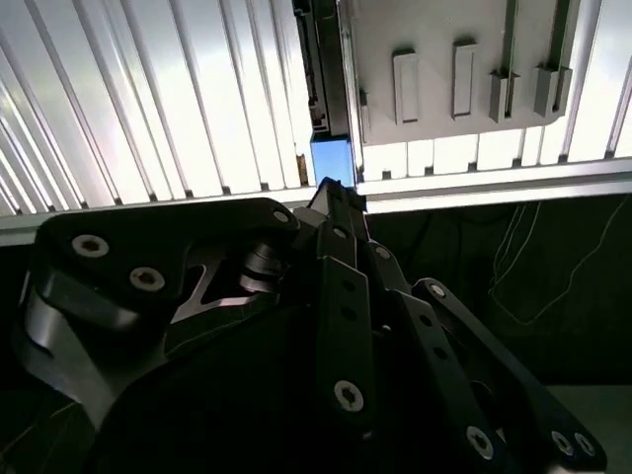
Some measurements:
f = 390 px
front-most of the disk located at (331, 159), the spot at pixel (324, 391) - The spot at pixel (324, 391).
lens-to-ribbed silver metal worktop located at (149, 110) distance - 35.4 centimeters.
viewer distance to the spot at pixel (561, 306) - 149.6 centimeters.
